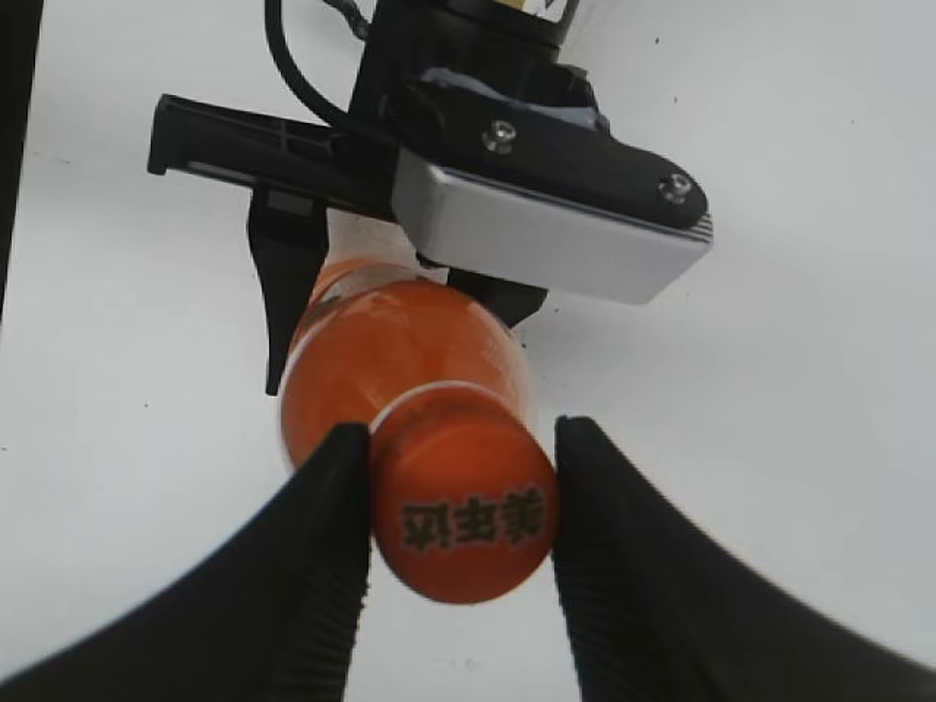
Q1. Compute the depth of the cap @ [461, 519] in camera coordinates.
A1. roughly 11.9 cm

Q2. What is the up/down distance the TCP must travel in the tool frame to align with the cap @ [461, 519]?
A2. down by 0.5 cm

